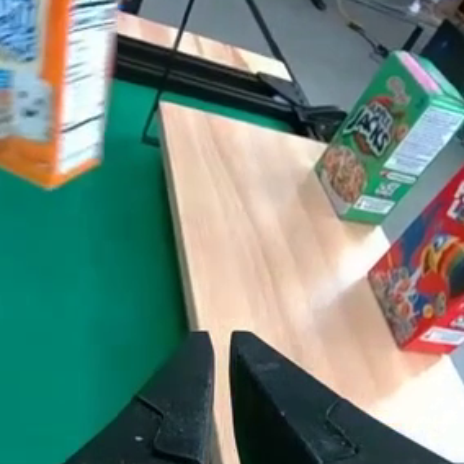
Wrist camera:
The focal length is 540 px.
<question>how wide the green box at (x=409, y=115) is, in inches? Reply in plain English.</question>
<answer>A grasp on the green box at (x=409, y=115) requires a jaw opening of about 2.9 inches.</answer>
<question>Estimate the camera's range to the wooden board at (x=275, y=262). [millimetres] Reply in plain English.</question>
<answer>The range from the camera to the wooden board at (x=275, y=262) is 387 millimetres.</answer>
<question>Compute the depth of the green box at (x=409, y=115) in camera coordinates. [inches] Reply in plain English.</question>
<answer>Looking through the camera, the green box at (x=409, y=115) is about 15.4 inches away.</answer>
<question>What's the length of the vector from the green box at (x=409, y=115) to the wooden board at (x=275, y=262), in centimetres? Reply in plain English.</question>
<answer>Between the green box at (x=409, y=115) and the wooden board at (x=275, y=262), the distance is 14.8 centimetres.</answer>
